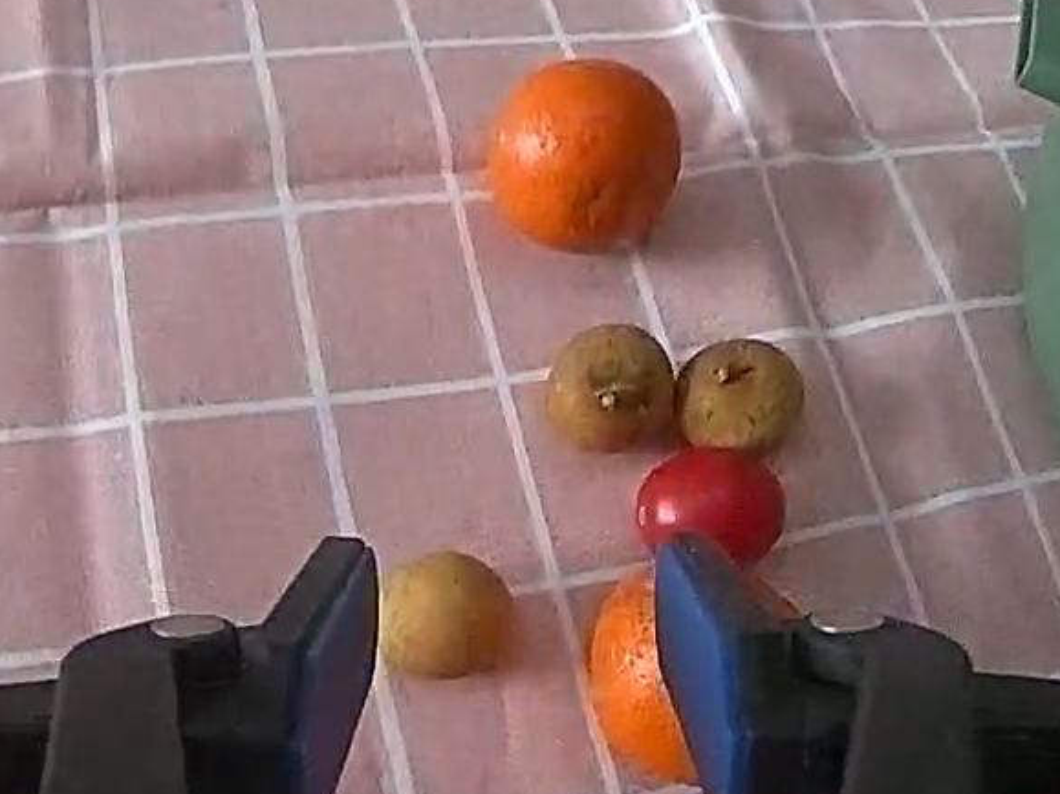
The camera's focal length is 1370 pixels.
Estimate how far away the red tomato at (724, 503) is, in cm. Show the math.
Physical span ≈ 2.9 cm
Opposite edges: (641, 484), (783, 517)
Span in the image = √((783 - 641)² + (517 - 484)²) = 146 px
Distance from the camera = focal length · physical span / span in the image = 1370 · 2.9 / 146 = 27.2 cm
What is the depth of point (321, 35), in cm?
33.2
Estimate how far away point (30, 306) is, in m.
0.277
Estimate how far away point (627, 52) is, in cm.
35.0
